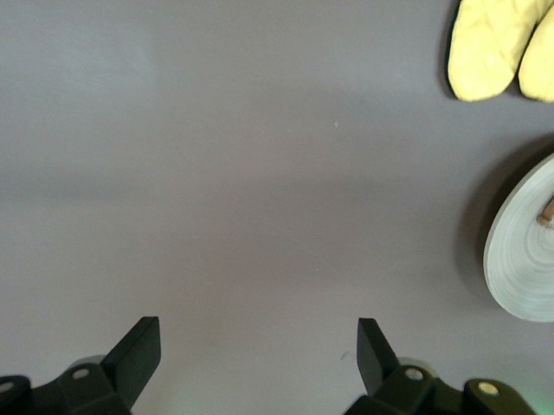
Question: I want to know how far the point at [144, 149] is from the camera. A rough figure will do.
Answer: 39 cm.

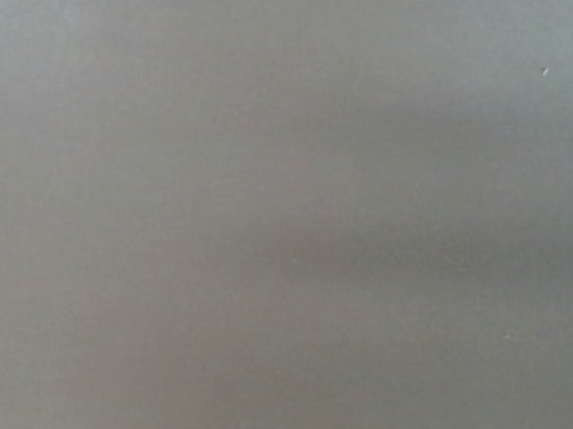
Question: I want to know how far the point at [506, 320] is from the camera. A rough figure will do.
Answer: 64 cm.

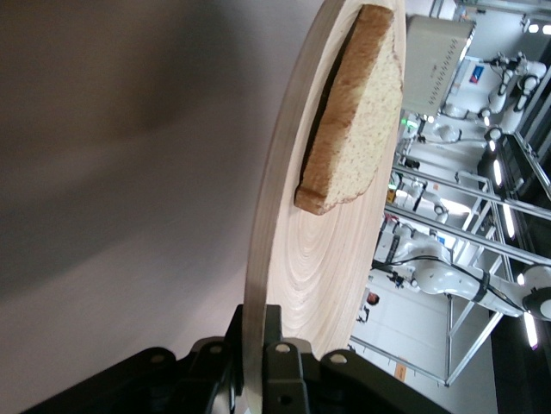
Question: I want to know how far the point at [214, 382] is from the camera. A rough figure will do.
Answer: 9 cm.

